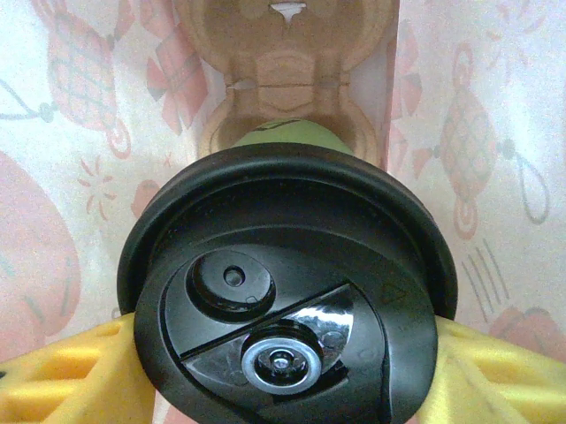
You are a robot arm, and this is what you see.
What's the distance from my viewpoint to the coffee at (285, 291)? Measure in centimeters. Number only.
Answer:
7.3
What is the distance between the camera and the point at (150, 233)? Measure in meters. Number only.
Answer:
0.077
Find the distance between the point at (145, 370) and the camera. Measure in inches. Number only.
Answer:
2.8
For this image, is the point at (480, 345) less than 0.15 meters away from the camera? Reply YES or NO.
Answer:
YES
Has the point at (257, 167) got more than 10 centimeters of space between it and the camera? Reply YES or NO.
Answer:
NO
